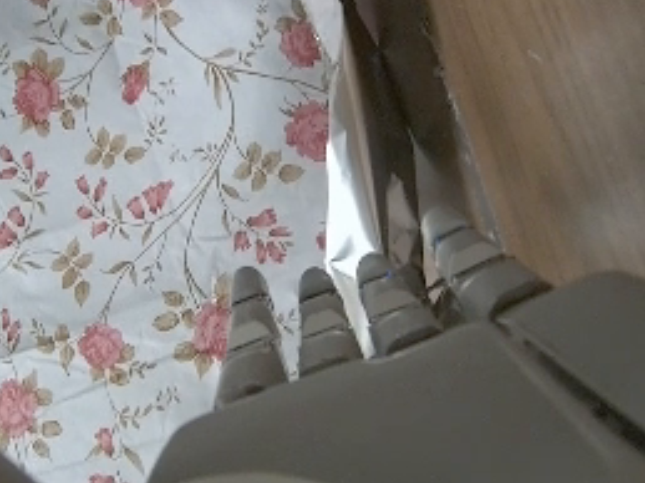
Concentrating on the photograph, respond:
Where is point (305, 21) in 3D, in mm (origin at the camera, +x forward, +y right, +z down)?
(588, -22, -216)

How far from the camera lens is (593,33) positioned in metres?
0.156

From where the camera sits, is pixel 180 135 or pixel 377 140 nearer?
pixel 377 140

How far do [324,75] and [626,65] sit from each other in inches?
17.96

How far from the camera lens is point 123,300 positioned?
0.565 metres

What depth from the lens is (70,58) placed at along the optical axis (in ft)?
1.984

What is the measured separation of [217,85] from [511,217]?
41.1cm

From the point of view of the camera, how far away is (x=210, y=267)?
56.3cm

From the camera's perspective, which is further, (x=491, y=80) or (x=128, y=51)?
(x=128, y=51)

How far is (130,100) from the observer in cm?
60.4

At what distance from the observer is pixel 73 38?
0.607 metres

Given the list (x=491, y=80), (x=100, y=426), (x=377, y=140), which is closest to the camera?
(x=491, y=80)

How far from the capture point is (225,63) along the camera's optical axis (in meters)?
0.589

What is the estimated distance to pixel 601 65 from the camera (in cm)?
15.7

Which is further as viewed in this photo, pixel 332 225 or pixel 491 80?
pixel 332 225

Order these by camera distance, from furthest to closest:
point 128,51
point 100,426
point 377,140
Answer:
point 128,51 > point 100,426 > point 377,140

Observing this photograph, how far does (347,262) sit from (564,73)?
0.148 metres

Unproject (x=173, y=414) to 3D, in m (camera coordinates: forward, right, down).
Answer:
(0.548, -0.154, 0.161)

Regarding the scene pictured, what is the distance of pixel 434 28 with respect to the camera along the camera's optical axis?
283 mm

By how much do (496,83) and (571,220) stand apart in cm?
5.9

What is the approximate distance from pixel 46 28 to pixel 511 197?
22.88 inches

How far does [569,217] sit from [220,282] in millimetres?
405

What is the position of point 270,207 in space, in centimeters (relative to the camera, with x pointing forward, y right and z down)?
(56.8, -5.7, -3.2)
